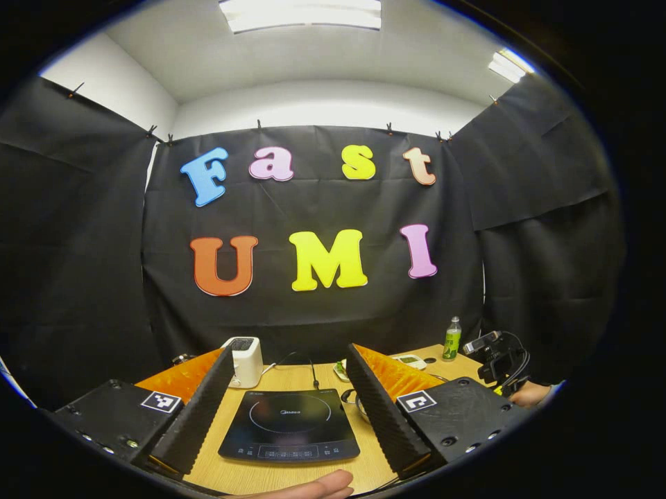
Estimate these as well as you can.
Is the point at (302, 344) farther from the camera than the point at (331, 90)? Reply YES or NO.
NO.
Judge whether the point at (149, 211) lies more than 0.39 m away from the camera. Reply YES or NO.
YES.
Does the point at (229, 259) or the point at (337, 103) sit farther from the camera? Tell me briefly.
I think the point at (337, 103).
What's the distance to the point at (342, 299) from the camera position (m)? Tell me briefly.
About 0.966 m from the camera.
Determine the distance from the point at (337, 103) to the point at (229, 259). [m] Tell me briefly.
1.798 m
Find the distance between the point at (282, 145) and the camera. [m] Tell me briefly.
It's about 1.096 m away.
